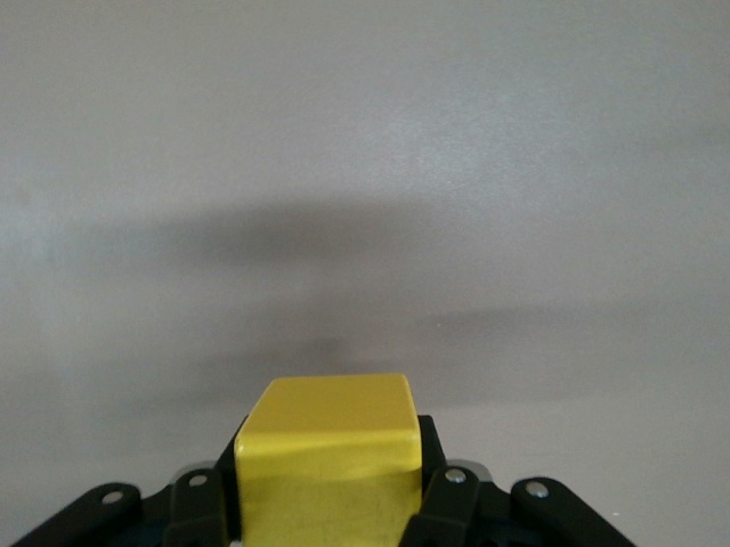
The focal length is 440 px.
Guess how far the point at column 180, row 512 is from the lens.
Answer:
0.100 m.
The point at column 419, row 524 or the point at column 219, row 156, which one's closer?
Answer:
The point at column 419, row 524.
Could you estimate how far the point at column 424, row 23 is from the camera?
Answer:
0.203 m.
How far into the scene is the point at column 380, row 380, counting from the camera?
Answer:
0.159 m.
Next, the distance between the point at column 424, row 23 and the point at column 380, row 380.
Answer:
0.162 m.
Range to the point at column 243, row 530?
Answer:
0.122 m.
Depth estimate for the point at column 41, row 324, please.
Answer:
0.233 m.
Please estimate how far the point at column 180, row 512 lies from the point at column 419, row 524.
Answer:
0.055 m.
